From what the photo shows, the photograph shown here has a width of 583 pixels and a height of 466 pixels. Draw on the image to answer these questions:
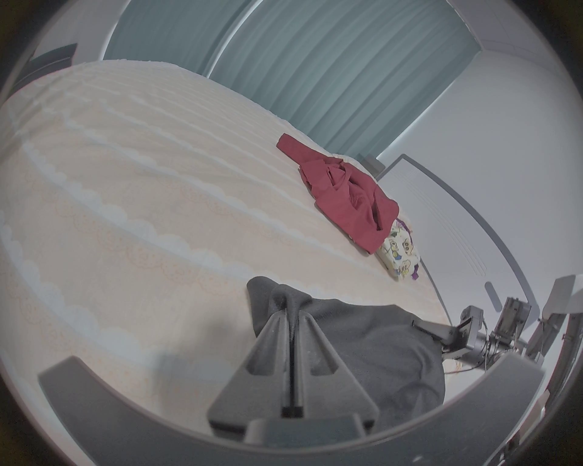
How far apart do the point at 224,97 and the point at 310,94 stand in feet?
3.060

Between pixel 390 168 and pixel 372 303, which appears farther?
pixel 390 168

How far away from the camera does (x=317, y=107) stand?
114.9cm

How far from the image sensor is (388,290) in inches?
10.97

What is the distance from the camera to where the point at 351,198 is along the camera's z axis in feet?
1.168

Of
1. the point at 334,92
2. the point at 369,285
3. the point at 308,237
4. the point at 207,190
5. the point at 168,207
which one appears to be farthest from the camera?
the point at 334,92

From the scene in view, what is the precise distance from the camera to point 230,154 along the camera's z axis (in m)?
0.232

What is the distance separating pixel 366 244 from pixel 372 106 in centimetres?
157.7

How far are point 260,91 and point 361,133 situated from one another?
102.1 centimetres

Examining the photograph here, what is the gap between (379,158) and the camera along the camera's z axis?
4.626 ft

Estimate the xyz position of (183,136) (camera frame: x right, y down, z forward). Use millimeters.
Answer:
(-162, -145, 187)

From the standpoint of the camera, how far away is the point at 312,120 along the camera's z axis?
1239mm

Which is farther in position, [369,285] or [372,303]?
[369,285]

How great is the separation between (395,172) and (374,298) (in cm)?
133.6

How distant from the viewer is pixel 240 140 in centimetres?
29.0

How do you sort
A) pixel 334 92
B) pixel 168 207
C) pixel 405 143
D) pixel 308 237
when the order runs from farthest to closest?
pixel 405 143 > pixel 334 92 > pixel 308 237 > pixel 168 207

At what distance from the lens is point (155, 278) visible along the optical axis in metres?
0.082

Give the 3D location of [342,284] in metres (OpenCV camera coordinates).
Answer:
(0.069, 0.069, 0.200)

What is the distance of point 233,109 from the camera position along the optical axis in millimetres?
442

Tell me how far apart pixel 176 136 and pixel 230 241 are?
0.190 meters

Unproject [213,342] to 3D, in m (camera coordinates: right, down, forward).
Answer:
(-0.050, 0.070, 0.081)

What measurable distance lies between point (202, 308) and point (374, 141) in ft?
6.175

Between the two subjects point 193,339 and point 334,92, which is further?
point 334,92
